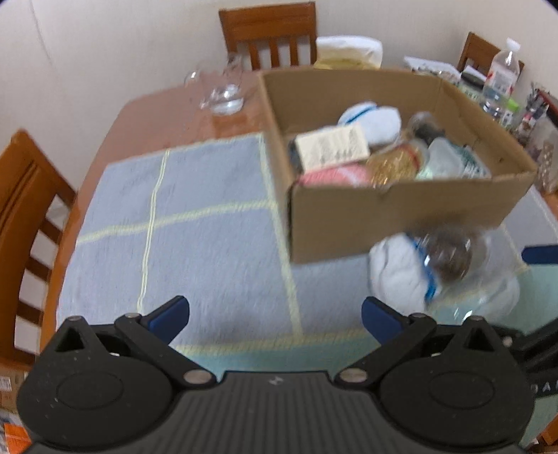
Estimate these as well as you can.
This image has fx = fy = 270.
sensor-to-point at 135,330 distance ... 78 mm
pixel of the cardboard box ... 391,224
